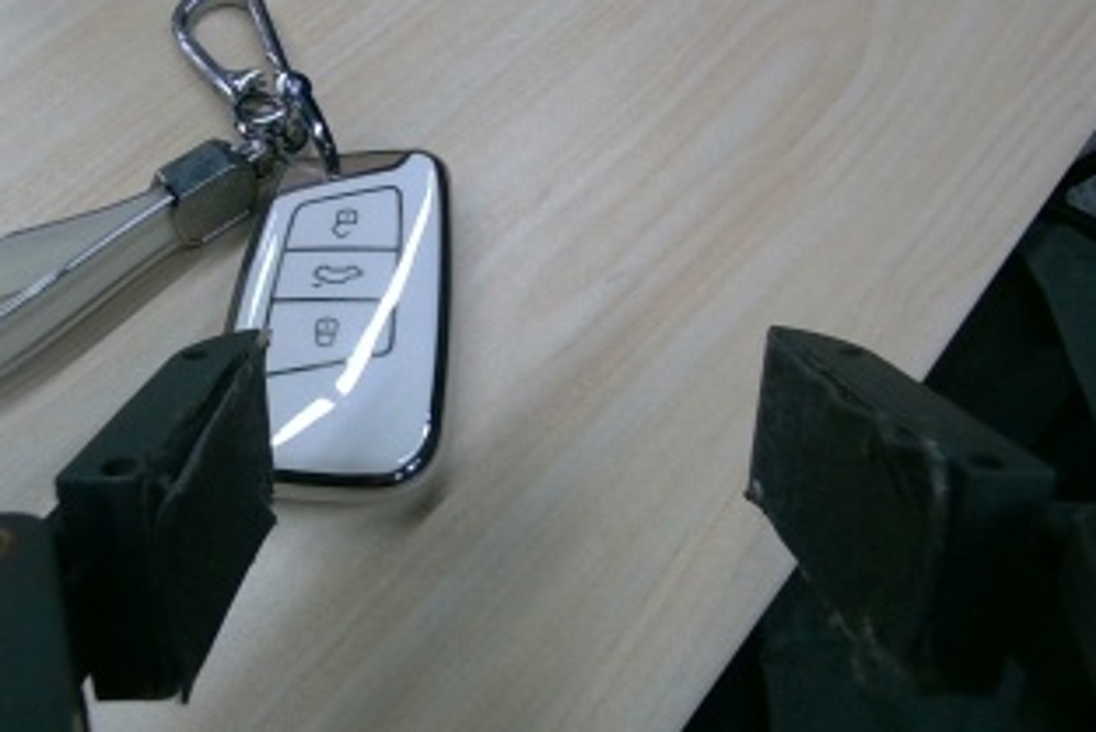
[request] Wider than 8 centimetres? I mean the car key fob. (Y/N)
[reply] N
[request] Which is closer: the car key fob, the chrome carabiner clip at column 278, row 113? Reply in plain English.
[reply] Between the chrome carabiner clip at column 278, row 113 and the car key fob, the nearer to the camera turns out to be the car key fob.
